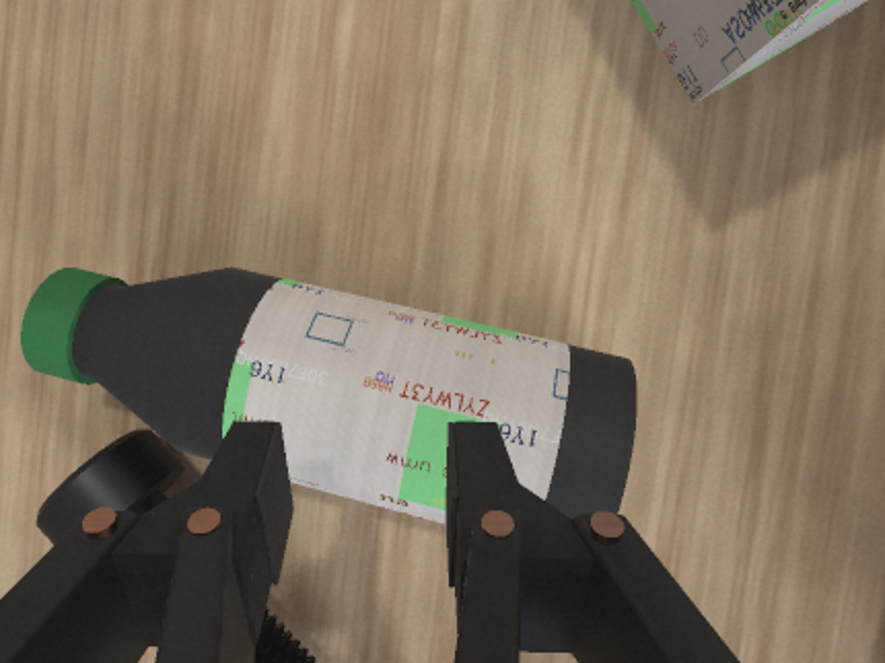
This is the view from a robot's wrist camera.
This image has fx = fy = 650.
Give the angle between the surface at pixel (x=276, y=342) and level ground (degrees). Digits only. 29
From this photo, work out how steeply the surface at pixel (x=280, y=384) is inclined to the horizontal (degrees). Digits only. 9
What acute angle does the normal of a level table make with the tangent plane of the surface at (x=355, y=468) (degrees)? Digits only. 63
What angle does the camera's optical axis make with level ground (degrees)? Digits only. 83
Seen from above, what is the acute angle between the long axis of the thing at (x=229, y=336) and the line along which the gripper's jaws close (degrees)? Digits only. 13
